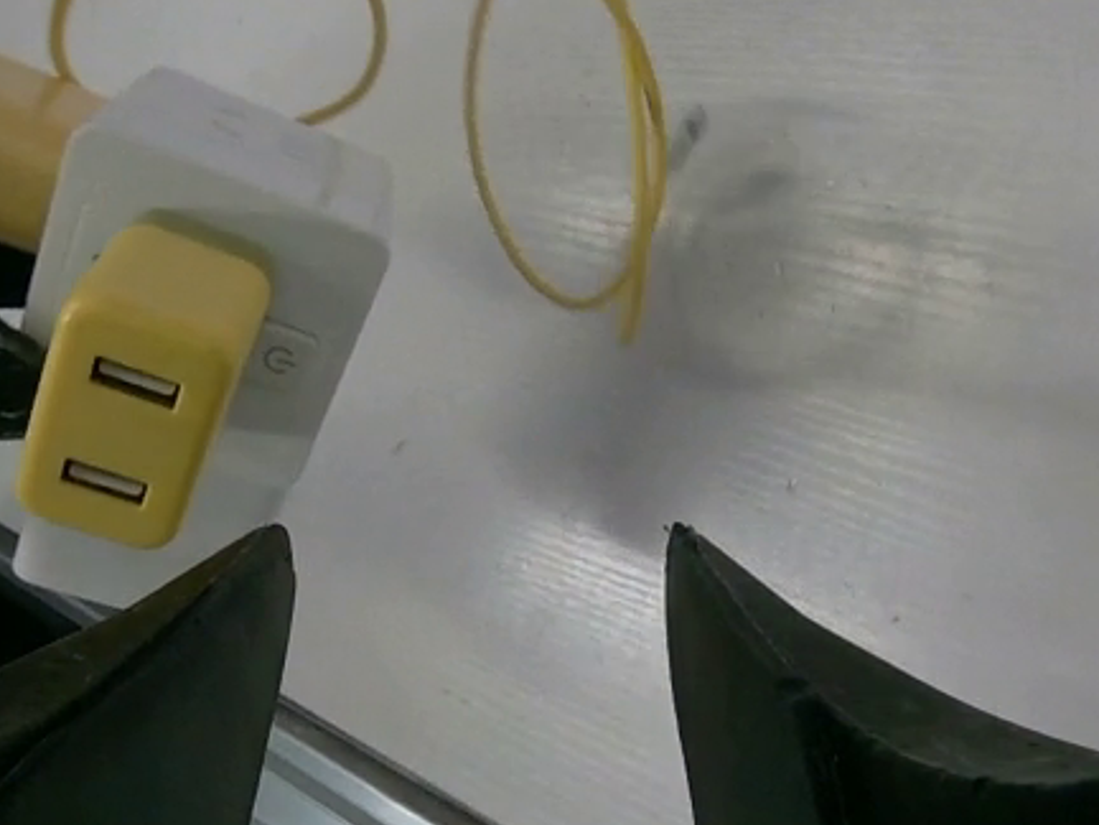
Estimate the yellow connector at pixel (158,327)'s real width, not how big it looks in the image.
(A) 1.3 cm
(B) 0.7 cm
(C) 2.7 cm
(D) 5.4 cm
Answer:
(C) 2.7 cm
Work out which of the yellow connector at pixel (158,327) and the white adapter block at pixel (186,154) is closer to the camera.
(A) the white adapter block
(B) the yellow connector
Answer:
(B) the yellow connector
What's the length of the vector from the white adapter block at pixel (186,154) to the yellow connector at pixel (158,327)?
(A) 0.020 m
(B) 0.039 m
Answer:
(B) 0.039 m
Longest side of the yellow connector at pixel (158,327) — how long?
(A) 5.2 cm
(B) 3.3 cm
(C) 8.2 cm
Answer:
(A) 5.2 cm
